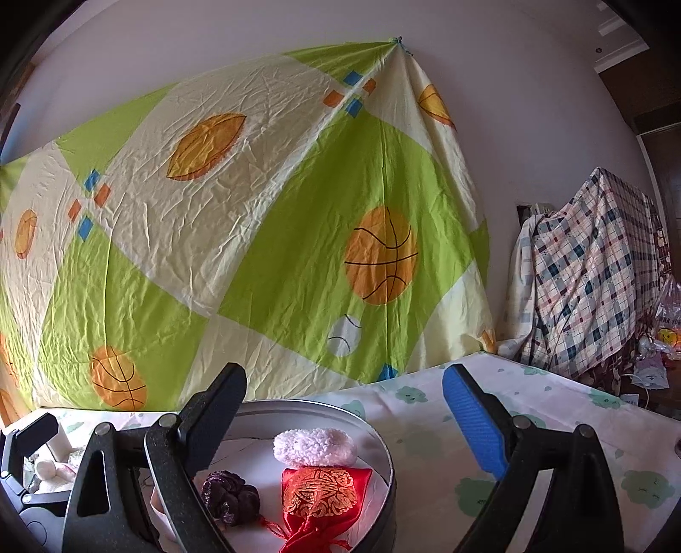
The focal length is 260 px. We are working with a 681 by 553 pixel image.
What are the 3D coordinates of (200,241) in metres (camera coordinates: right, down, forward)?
(-0.226, -0.082, 0.364)

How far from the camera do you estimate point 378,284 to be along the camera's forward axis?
0.438 metres

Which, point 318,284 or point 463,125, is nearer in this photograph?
point 318,284

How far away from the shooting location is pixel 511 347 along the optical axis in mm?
449

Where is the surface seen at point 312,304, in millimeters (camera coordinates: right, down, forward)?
(-52, 20, 430)

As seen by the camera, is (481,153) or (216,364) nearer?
(216,364)

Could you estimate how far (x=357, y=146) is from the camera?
16.52 inches

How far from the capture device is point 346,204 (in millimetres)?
428

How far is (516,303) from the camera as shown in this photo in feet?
1.531

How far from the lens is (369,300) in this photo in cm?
43.7

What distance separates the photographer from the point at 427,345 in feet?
1.517

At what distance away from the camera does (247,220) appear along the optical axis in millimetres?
379

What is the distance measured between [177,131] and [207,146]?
0.084 m

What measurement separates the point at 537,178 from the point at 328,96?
59.5 centimetres

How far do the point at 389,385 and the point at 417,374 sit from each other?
2.31 inches

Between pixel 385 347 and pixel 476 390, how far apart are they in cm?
37.1

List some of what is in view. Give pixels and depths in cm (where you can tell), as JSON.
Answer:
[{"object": "plaid cloth", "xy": [596, 264]}, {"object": "pouch", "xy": [319, 493], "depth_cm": 15.8}]

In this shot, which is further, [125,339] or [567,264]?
[567,264]
